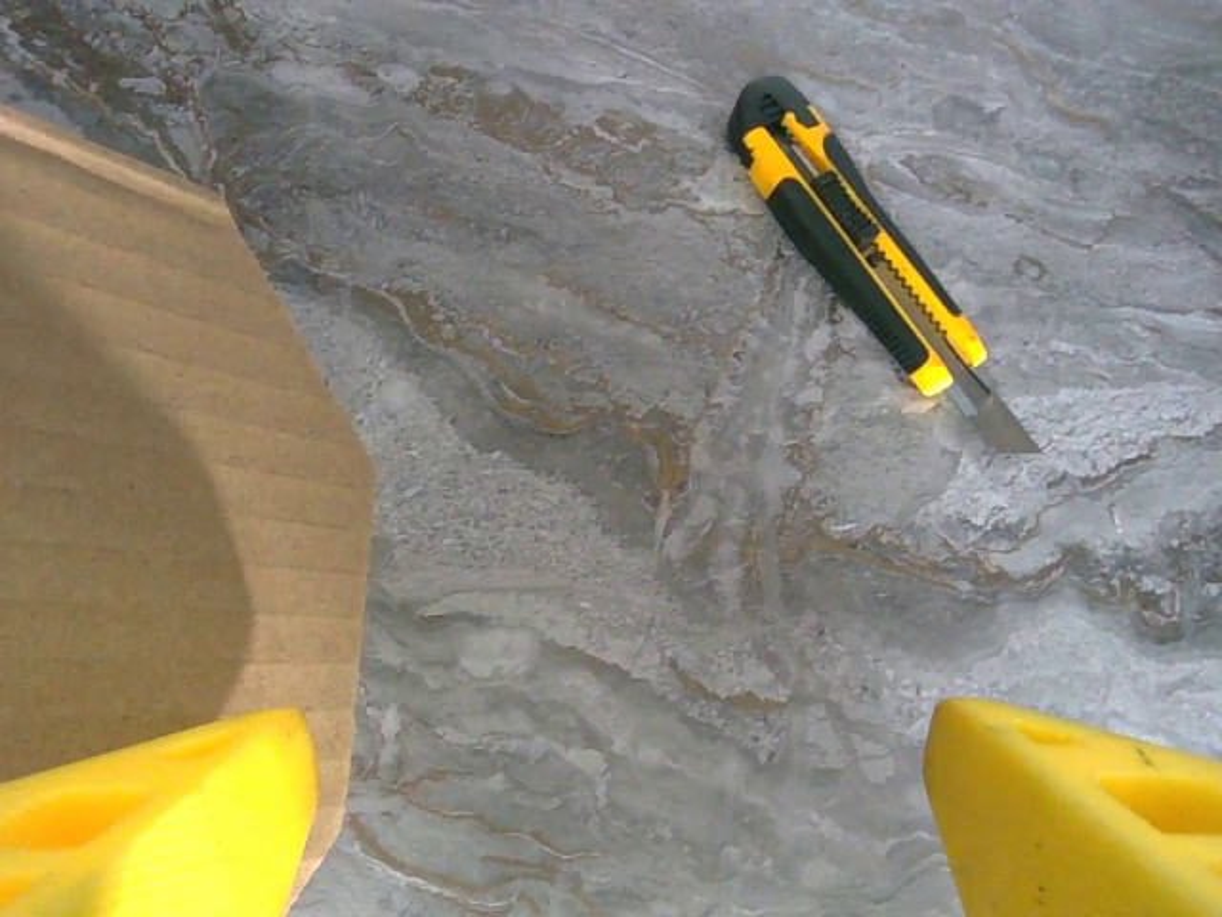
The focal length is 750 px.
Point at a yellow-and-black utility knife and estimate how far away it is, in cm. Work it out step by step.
Location: (799, 167)
Endpoints: (744, 89), (1001, 450)
Span in the image = √((1001 - 744)² + (450 - 89)²) = 443 px
Actual span ≈ 17.0 cm
Distance from the camera = focal length × actual span / span in the image = 750 × 17.0 / 443 = 28.8 cm
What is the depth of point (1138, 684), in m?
0.256
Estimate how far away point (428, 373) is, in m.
0.258
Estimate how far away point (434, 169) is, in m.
0.283
